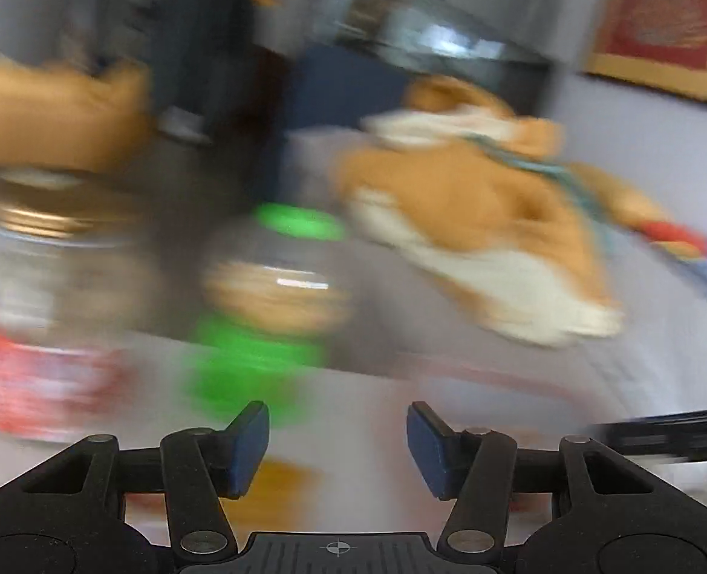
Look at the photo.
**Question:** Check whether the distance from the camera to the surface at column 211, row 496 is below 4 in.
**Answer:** Yep.

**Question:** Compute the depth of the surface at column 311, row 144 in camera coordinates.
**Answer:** Around 55.3 in.

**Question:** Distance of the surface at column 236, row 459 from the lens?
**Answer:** Around 3.6 in.

